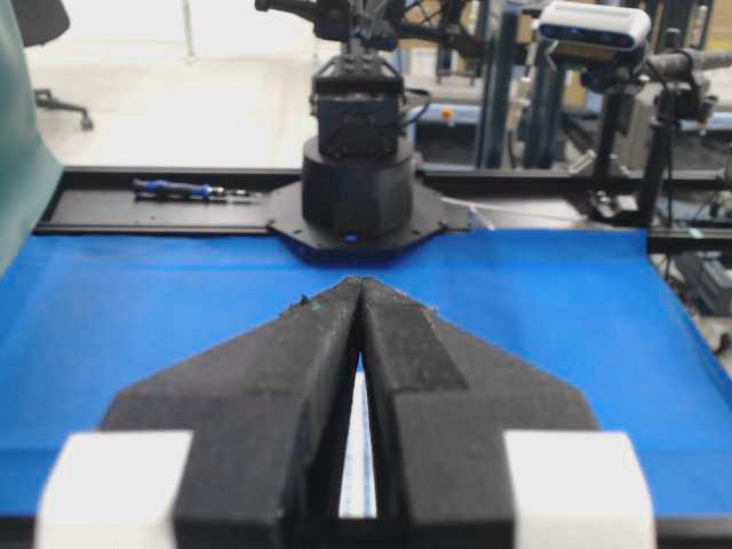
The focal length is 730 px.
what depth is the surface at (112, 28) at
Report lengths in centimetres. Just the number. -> 445.4
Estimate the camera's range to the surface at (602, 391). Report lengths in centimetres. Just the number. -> 10.7
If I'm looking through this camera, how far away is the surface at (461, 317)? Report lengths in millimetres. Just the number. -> 691
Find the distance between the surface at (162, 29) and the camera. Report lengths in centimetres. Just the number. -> 444.5
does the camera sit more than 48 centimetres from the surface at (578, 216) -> yes
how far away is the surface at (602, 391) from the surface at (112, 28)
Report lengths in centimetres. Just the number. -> 484.2
